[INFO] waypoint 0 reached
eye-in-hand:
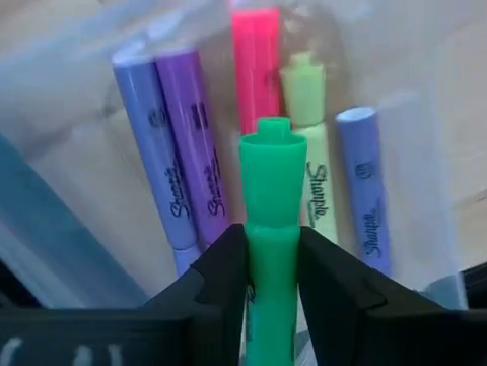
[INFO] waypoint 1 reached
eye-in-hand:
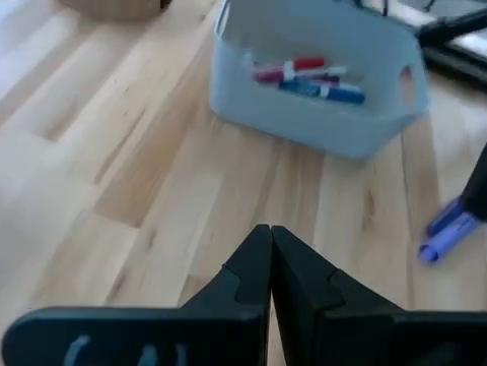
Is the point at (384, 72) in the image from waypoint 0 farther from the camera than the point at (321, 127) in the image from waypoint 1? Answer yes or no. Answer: no
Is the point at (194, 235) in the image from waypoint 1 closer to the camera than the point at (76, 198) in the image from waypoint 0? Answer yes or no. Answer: no
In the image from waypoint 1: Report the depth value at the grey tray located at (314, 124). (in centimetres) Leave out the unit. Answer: 31.0
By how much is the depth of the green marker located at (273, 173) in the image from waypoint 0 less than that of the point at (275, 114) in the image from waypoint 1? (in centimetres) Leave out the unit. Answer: 22.5
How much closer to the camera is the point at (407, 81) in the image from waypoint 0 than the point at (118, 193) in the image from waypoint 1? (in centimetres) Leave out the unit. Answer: 9.6
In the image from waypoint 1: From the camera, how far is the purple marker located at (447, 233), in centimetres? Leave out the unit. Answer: 29.5
